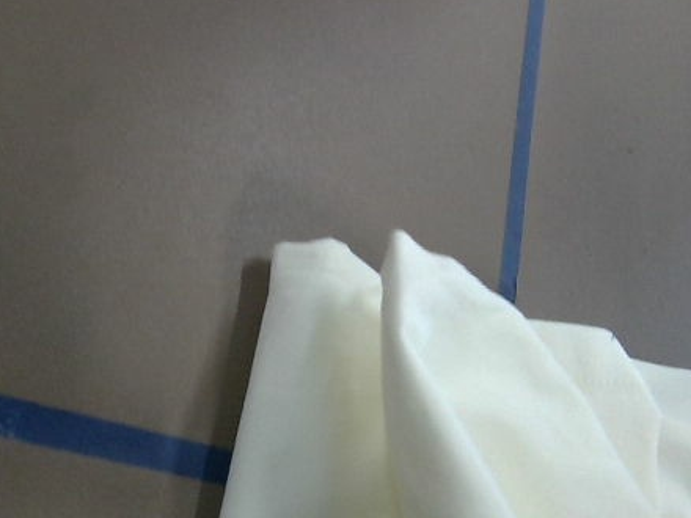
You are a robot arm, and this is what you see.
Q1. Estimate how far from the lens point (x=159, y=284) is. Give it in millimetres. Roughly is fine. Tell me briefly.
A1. Looks like 203 mm.

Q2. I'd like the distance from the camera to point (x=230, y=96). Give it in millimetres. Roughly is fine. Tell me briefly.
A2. It's 230 mm away.

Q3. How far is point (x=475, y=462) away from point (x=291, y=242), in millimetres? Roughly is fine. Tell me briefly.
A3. My estimate is 85 mm.

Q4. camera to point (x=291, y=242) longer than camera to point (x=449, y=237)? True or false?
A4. false

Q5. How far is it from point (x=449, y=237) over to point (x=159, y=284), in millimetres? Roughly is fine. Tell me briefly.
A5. Approximately 119 mm.

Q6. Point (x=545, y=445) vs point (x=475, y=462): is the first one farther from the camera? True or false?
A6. true

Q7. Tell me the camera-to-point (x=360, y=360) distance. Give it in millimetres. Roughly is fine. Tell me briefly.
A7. Estimated at 225 mm.

